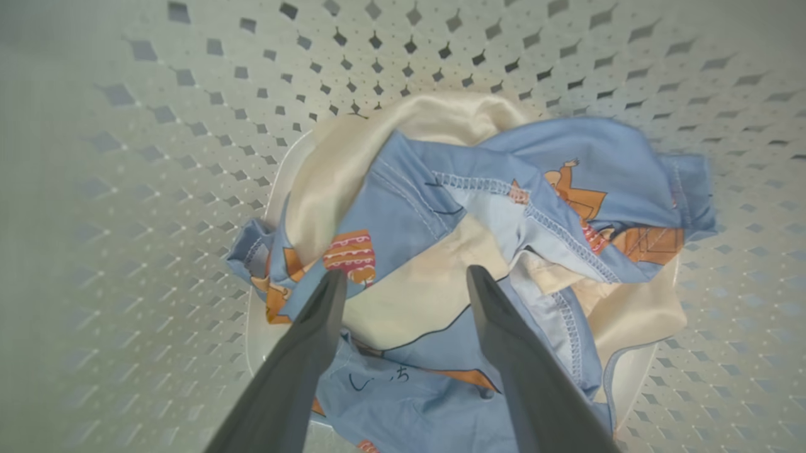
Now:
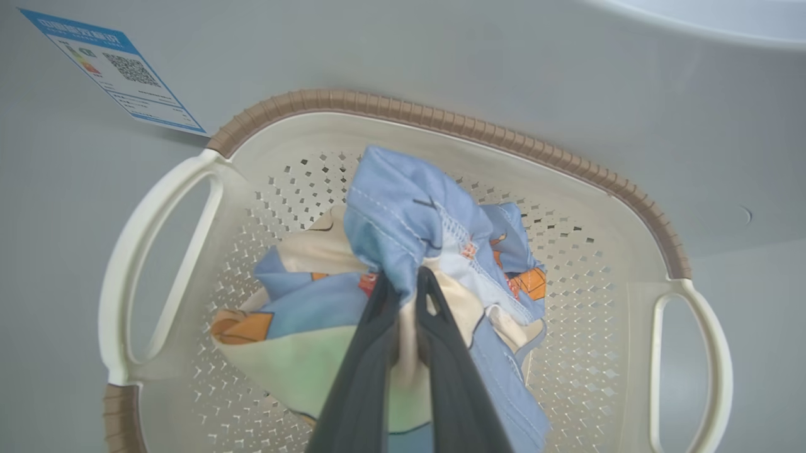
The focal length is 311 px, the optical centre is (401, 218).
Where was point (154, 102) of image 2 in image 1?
out of view
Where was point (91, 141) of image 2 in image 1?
out of view
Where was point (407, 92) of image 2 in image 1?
out of view
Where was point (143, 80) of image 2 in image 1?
out of view
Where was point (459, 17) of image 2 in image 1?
out of view
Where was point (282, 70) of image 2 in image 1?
out of view
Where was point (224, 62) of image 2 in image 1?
out of view
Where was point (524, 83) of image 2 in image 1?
out of view
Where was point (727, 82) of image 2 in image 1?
out of view
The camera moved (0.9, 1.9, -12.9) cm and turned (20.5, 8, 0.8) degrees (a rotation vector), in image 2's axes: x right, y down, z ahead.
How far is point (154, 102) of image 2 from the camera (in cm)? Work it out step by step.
Same point in image 1: out of view, so can't triangulate
Depth: about 21.0 cm
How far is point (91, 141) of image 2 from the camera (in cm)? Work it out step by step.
Same point in image 1: out of view, so can't triangulate
Depth: about 29.9 cm
